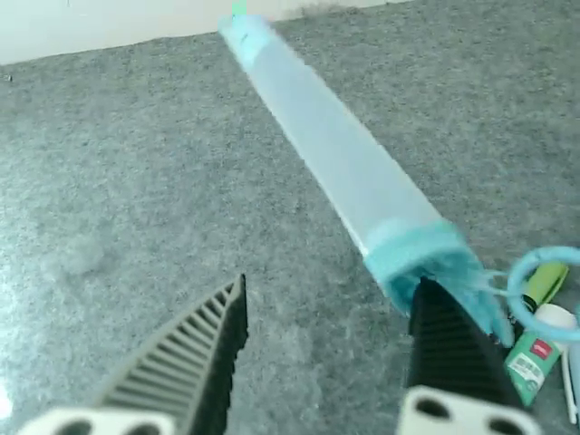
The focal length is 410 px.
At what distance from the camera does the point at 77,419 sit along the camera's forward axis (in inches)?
2.78

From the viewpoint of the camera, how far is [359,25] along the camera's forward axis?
0.28 meters

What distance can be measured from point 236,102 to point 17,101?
153 millimetres

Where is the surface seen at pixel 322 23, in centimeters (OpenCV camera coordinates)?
(2.7, -13.1, 28.5)

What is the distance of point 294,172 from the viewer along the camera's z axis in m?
0.25

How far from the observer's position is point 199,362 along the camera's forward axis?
8.9 centimetres

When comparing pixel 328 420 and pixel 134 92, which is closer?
pixel 328 420

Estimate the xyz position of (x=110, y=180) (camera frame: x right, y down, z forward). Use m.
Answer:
(-0.108, -0.020, 0.257)

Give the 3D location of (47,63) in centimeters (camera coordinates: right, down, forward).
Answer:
(-16.9, -10.7, 29.6)

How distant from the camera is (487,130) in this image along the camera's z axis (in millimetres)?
254

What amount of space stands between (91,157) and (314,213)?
14.9 cm

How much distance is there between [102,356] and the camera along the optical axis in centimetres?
21.7

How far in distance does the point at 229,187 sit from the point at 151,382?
17.1 centimetres

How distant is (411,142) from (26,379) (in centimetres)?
25.2

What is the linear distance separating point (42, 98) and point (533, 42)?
1.100 feet

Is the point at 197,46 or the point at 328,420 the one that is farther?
the point at 197,46

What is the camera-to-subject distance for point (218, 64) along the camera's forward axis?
0.29 metres

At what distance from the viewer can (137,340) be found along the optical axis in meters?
0.22

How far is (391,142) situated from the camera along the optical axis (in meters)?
0.25

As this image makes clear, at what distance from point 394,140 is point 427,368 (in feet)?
0.63
